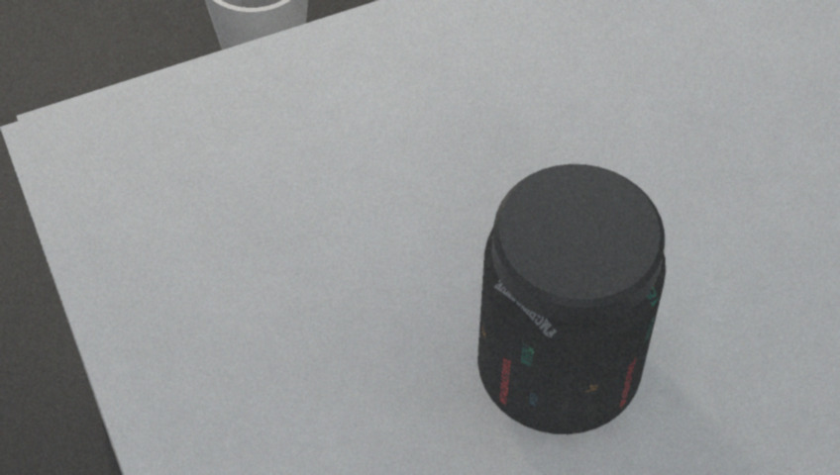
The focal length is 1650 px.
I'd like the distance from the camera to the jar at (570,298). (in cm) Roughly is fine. 55
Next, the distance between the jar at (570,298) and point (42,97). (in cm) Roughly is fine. 60
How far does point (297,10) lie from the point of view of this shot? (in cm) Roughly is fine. 100
